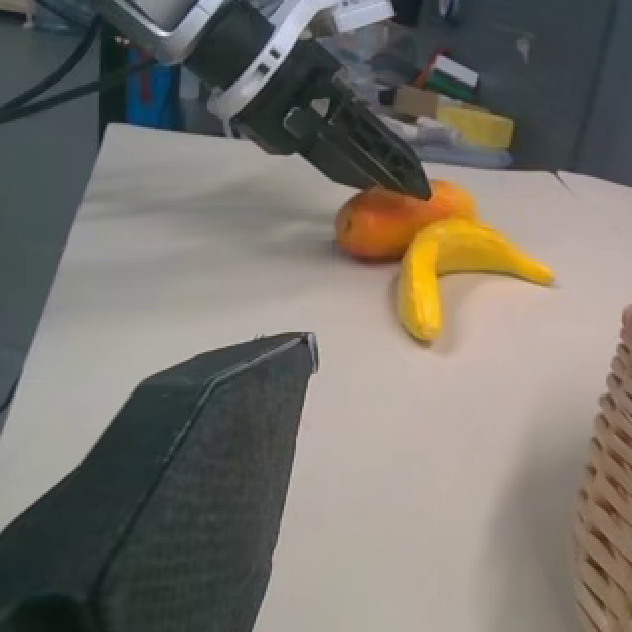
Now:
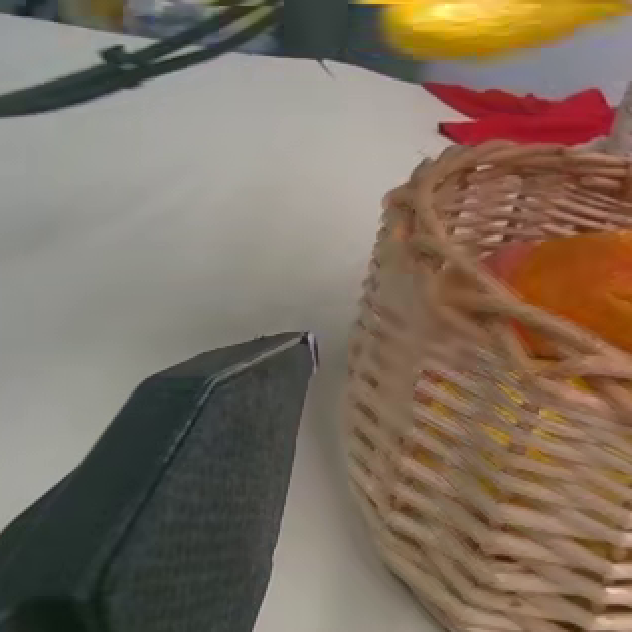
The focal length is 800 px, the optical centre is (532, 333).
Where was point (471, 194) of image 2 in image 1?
out of view
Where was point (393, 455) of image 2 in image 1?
[629, 590]
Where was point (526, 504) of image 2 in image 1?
out of view
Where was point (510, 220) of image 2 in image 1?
out of view
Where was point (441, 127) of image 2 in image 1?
out of view
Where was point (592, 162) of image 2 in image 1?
out of view
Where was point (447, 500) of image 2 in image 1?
out of view
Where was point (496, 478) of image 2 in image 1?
out of view
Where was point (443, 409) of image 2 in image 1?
out of view
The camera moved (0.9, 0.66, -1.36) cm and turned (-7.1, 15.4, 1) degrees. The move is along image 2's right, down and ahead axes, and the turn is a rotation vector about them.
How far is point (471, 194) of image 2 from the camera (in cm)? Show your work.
In image 1: out of view, so can't triangulate
Depth ≈ 30.6 cm
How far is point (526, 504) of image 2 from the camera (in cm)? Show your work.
In image 1: out of view, so can't triangulate
Depth ≈ 19.9 cm
